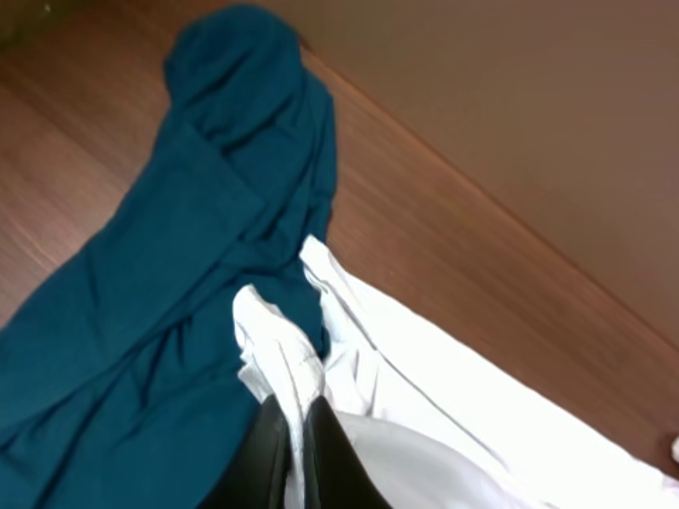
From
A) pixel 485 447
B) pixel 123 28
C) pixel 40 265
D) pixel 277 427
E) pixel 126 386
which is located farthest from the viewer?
pixel 123 28

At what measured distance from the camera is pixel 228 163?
455 mm

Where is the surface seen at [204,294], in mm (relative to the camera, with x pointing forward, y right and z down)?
(412, -124, 37)

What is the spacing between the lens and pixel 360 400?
432mm

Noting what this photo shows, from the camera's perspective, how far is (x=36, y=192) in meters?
0.421

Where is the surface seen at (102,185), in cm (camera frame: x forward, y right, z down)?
(44.1, -23.8, -6.9)

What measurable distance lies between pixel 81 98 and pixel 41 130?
0.055 meters

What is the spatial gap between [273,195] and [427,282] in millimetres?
184

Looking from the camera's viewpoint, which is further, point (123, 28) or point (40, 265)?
point (123, 28)

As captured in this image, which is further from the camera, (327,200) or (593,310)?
(593,310)

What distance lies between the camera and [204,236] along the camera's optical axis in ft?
1.383

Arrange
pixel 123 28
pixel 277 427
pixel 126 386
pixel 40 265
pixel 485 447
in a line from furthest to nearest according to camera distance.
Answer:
pixel 123 28
pixel 485 447
pixel 40 265
pixel 126 386
pixel 277 427

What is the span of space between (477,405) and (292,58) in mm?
412

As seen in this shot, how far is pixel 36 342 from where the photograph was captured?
36.8cm

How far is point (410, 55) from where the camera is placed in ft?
1.547

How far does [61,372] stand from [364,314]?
27.6 centimetres

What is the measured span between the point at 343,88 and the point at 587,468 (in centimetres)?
48.1

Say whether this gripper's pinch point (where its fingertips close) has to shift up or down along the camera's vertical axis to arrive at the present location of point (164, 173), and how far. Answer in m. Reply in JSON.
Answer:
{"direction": "up", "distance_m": 0.112}

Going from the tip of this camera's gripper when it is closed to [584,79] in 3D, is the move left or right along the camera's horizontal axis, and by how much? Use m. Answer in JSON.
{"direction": "right", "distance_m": 0.203}

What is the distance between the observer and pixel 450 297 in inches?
19.40

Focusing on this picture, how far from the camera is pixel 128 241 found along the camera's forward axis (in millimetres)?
407

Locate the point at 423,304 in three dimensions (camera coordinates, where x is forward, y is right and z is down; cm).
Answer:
(48.2, 8.5, 5.2)

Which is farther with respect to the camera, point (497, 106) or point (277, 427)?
point (497, 106)

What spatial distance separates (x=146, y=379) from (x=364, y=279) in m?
0.228

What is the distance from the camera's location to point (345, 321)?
0.455 m

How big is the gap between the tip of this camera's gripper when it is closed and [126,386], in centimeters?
33.5

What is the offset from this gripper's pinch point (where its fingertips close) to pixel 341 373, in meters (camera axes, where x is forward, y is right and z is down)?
(0.340, 0.010, 0.079)
